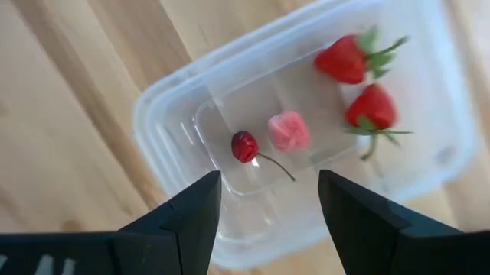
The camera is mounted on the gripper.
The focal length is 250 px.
**Question:** Relative to the gripper's current aim, how far over and up or down is the tupperware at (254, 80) (centimetres)?
**Answer:** 0.6 centimetres left, 3.3 centimetres up

**Question:** How far does the hand need to go straight ahead to be even with the tupperware (centimetres)?
**Answer:** 8.5 centimetres

